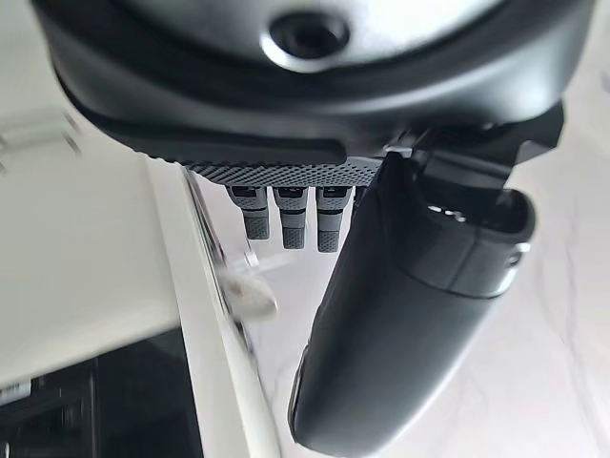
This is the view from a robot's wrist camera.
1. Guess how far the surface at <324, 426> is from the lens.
About 9.2cm
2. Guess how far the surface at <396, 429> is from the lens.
About 8.9cm
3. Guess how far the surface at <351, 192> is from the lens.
About 13.8cm
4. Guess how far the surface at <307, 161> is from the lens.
About 6.7cm
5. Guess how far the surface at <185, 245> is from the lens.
About 36.8cm
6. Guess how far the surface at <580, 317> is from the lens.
About 78.5cm
